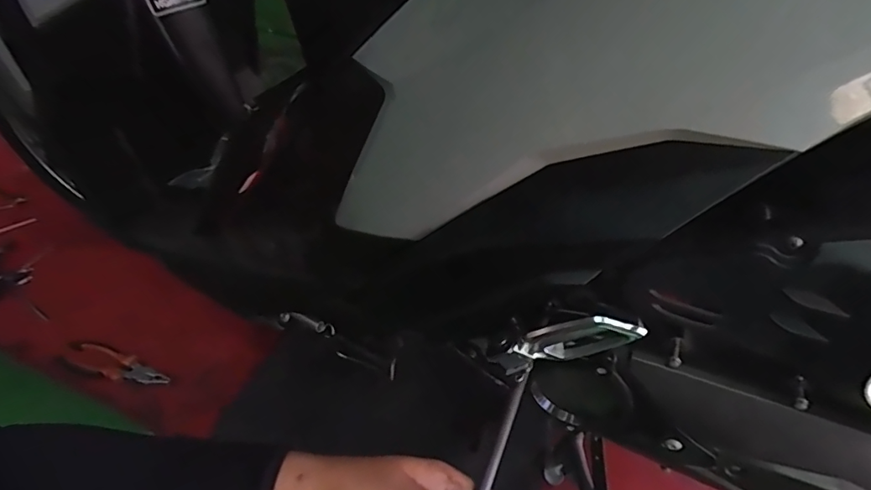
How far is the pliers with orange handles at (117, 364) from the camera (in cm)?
78.2
